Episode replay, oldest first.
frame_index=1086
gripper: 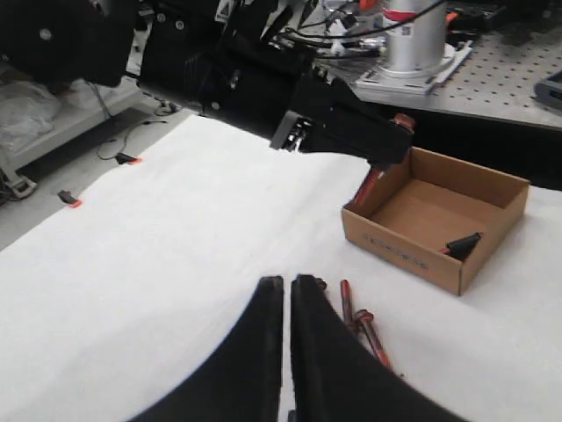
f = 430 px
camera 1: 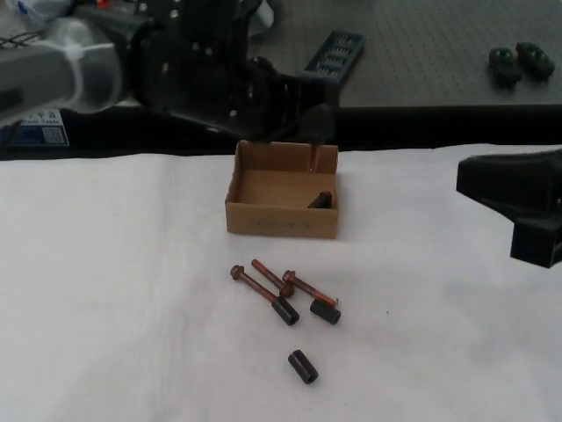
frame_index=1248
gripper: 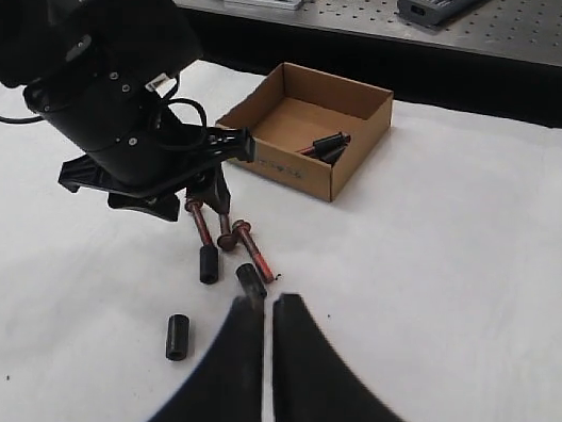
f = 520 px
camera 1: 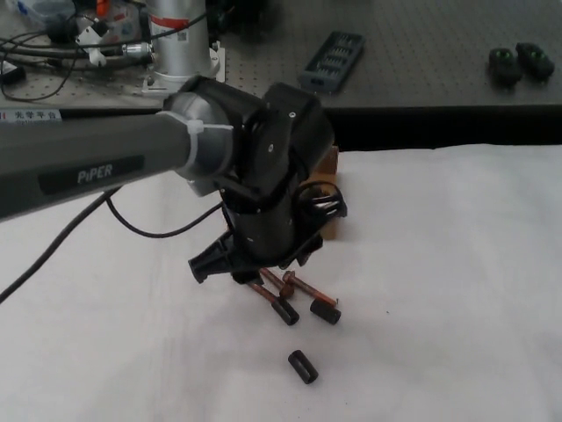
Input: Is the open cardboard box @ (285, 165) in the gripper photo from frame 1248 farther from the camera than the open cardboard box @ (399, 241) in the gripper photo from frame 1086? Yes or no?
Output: yes
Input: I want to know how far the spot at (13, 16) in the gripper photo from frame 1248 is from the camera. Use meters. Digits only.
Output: 0.264
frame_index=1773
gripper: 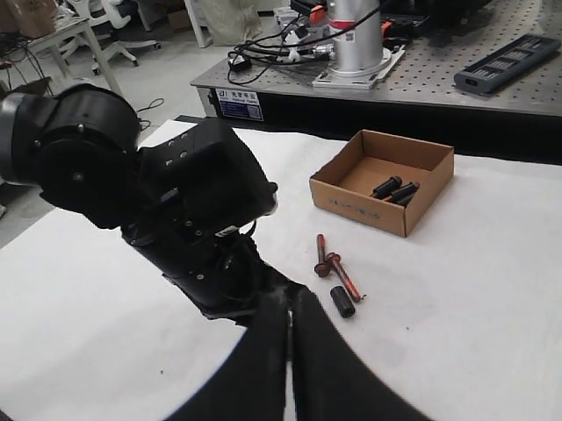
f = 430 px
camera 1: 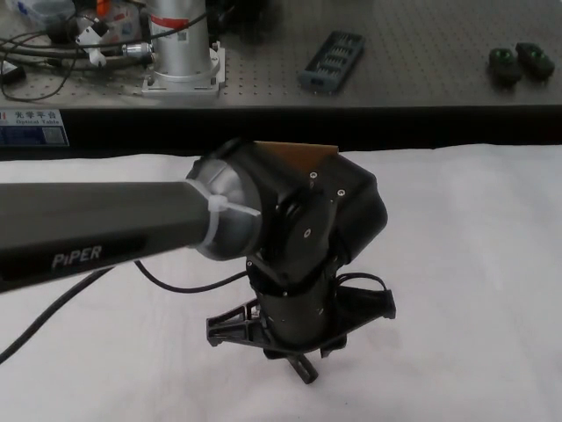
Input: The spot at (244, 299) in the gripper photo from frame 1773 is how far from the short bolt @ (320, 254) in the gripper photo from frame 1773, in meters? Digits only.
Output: 0.201
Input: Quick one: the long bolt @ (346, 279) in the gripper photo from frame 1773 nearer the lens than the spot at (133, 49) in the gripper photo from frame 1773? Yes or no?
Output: yes
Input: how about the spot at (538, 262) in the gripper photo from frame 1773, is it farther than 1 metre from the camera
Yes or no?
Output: no
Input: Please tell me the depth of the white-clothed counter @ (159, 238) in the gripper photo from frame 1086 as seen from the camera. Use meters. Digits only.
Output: 0.608
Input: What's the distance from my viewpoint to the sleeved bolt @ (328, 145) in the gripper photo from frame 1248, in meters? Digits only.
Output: 0.572
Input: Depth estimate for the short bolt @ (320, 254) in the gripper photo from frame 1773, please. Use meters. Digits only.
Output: 0.550
